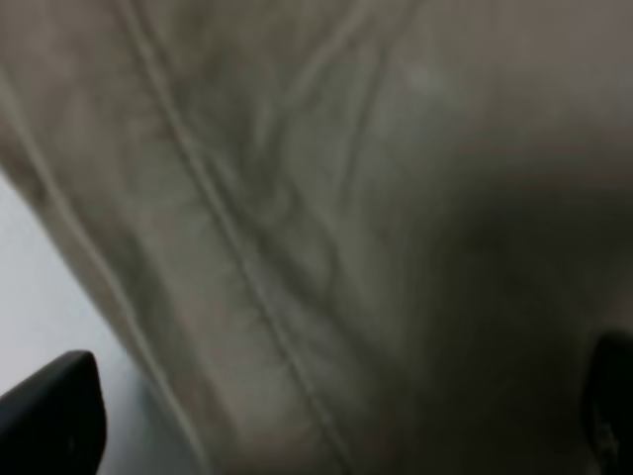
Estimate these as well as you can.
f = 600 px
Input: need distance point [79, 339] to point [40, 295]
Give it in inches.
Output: 0.5 inches.
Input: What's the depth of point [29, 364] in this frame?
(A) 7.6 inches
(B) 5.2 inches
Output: B
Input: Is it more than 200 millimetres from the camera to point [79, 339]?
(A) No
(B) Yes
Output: A
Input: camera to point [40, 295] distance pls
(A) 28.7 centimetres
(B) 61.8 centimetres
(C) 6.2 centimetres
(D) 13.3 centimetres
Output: D
